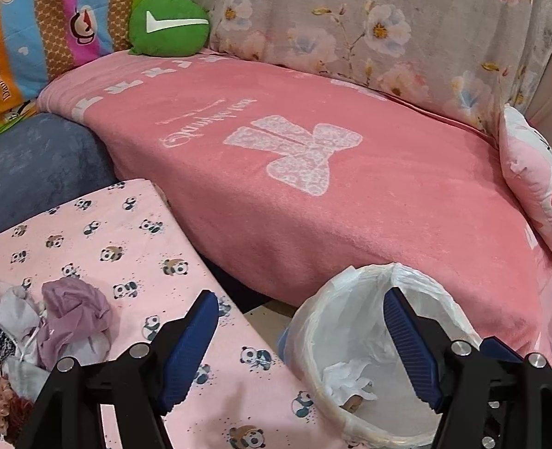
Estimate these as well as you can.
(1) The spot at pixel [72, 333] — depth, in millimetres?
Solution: 204 millimetres
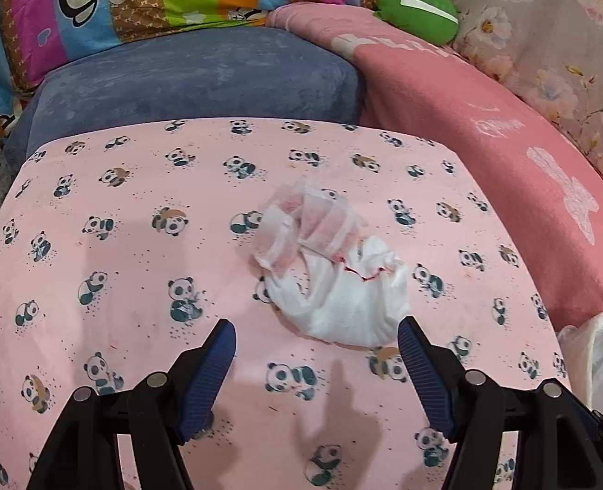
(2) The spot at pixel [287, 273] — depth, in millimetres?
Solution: 220 millimetres
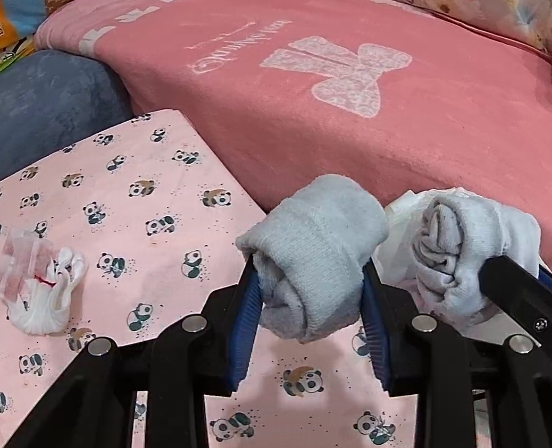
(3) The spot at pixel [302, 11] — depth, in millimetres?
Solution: 661 millimetres
